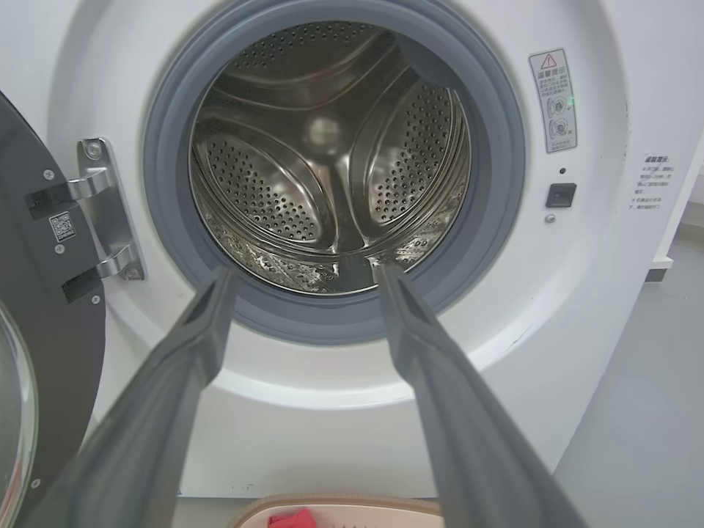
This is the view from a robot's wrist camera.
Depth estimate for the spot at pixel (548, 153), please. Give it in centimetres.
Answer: 32.4 centimetres
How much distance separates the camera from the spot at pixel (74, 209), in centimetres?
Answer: 26.5 centimetres
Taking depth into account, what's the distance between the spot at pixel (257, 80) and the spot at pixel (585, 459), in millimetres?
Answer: 852 millimetres
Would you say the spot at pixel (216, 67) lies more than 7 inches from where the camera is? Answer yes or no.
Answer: Yes
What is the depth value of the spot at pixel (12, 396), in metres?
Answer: 0.191 metres
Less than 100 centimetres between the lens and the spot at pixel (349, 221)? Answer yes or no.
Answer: Yes
